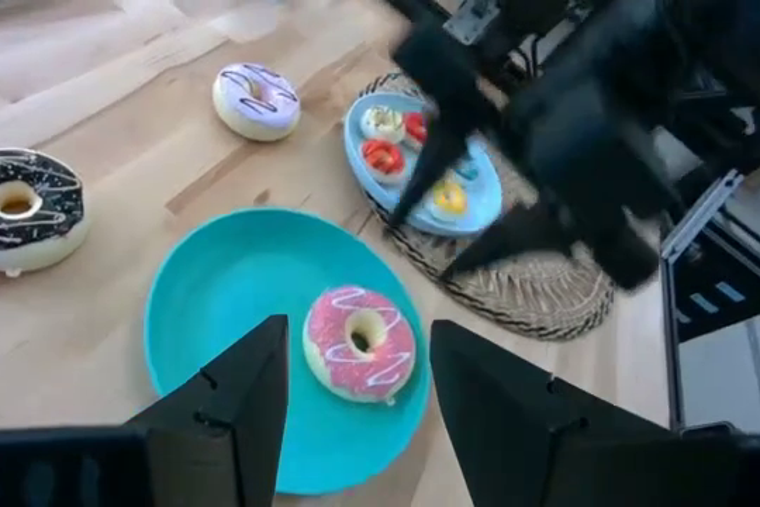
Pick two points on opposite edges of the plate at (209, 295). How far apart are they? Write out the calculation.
Real span ≈ 19.1 cm
Opposite edges: (173, 248), (411, 439)
Span in the image = √((411 - 173)² + (439 - 248)²) = 305 px
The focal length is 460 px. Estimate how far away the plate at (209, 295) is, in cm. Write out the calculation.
Depth = focal length · real span / span in the image = 460 · 19.1 / 305 = 28.8 cm
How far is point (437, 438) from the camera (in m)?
0.316
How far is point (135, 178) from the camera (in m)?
0.334
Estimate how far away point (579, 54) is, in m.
0.207
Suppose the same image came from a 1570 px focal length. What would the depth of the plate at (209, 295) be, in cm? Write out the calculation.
Depth = focal length · real span / span in the image = 1570 · 19.1 / 305 = 98.3 cm
